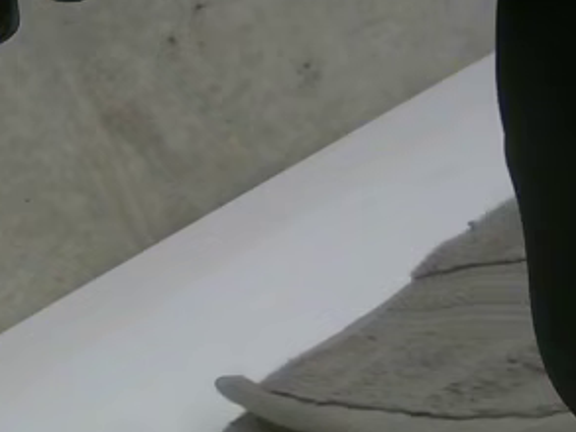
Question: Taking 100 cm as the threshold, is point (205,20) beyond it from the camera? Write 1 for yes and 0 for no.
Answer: 0

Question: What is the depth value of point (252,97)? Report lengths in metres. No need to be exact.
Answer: It's roughly 0.72 m from the lens.

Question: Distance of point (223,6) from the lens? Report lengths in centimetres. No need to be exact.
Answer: 70 cm, roughly.

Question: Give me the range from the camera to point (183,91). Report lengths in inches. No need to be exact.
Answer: Roughly 27 in.

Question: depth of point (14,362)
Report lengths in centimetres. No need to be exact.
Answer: Maybe 56 cm.

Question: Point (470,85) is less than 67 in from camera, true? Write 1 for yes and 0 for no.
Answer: 1

